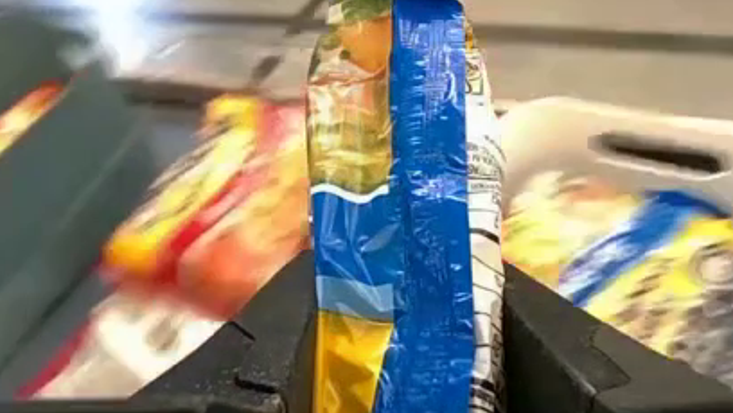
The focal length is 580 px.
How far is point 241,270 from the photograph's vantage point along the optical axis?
0.287 meters

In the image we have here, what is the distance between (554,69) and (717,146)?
142.6 centimetres

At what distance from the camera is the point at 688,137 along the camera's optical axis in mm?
259

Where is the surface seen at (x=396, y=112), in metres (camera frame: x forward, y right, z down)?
(0.096, 0.005, -0.016)

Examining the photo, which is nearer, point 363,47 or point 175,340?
point 363,47

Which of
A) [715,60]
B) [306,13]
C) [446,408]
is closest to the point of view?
[446,408]

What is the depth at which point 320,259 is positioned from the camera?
3.54 inches

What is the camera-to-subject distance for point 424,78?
0.097m

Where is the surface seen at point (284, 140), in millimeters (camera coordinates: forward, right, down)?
(324, -45, -37)

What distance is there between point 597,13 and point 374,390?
1.819m

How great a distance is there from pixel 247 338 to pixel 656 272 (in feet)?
0.691

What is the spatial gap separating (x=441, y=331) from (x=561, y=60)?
65.35 inches

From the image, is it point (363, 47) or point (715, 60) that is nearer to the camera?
point (363, 47)

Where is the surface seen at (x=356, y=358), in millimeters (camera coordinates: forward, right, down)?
(83, -1, 21)

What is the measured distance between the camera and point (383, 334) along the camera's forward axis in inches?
3.30

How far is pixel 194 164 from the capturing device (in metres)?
0.334

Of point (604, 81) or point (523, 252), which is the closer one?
point (523, 252)

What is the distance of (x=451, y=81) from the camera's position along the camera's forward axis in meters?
0.096

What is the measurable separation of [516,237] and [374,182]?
0.180 m

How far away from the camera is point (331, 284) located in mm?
88

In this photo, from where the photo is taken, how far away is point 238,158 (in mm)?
324

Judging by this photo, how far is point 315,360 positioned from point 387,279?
1.5 cm

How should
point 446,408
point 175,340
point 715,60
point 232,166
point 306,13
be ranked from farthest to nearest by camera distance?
point 306,13 > point 715,60 > point 232,166 > point 175,340 > point 446,408
